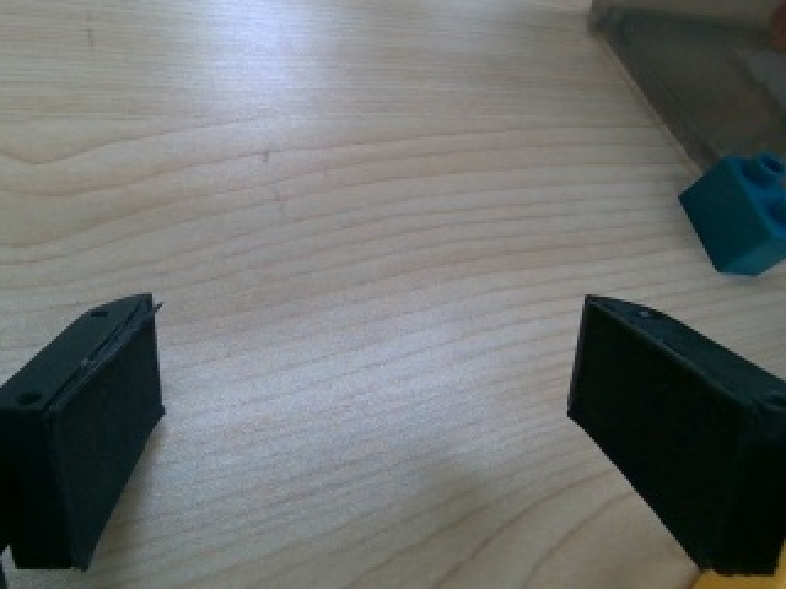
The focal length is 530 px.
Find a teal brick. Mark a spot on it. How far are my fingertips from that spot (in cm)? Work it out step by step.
Where the fingertips would meet: pixel (367, 324), depth ≈ 11.2 cm
Teal brick: pixel (747, 212), depth ≈ 15.5 cm
Forward = object depth - fingertip depth = 15.5 - 11.2 = 4.3 cm
Right of the fingertips ≈ 11.6 cm
Down from the fingertips ≈ -3.1 cm
Total distance = sqrt(forward^2 + right^2 + down^2) = sqrt(4.3^2 + 11.6^2 + (-3.1)^2) = 12.8 cm
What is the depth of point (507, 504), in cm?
11.0
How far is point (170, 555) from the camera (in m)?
0.092
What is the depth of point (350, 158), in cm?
15.3
